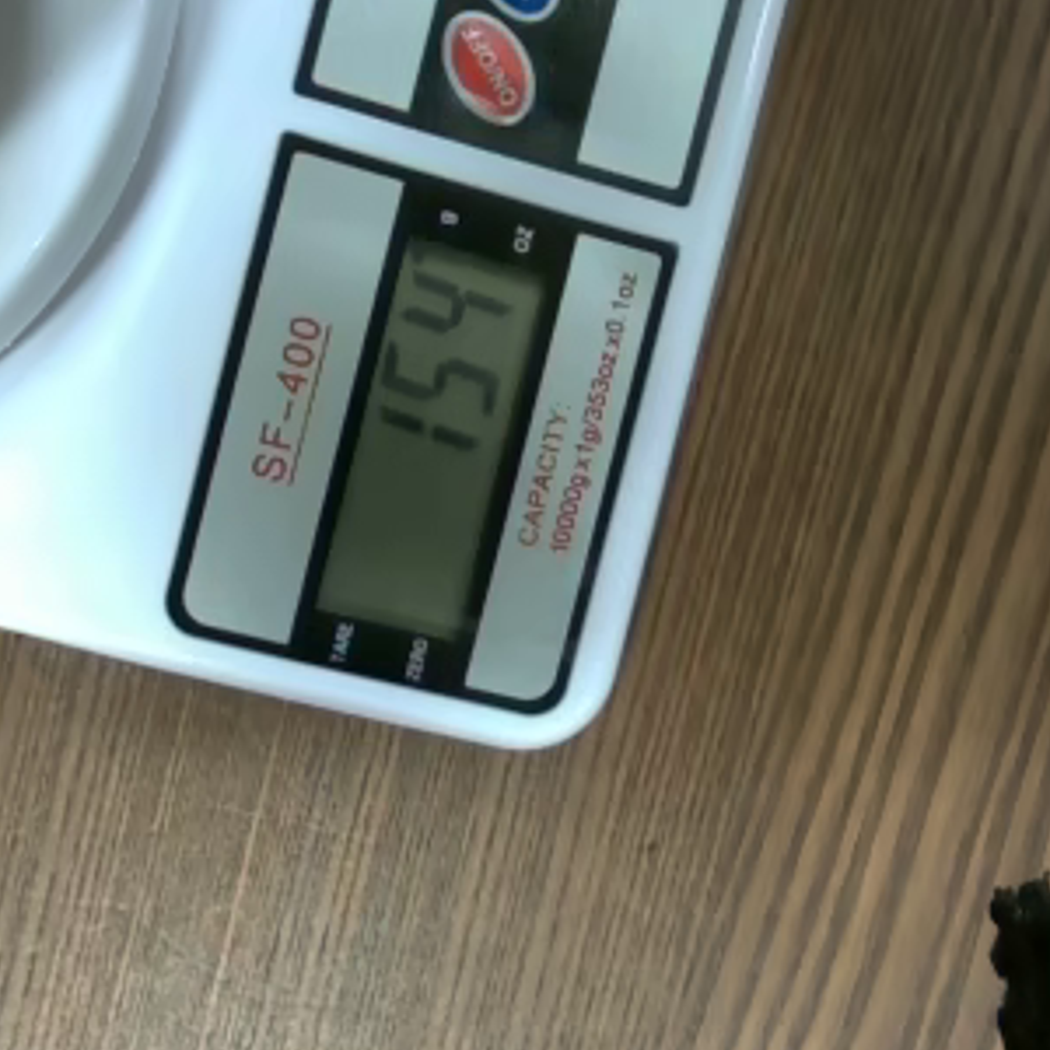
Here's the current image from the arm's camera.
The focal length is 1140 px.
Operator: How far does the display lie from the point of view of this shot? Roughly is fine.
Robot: 154 mm
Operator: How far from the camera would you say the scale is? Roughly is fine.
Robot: 150 mm
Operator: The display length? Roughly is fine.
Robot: 51 mm
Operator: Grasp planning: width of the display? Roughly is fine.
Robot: 21 mm
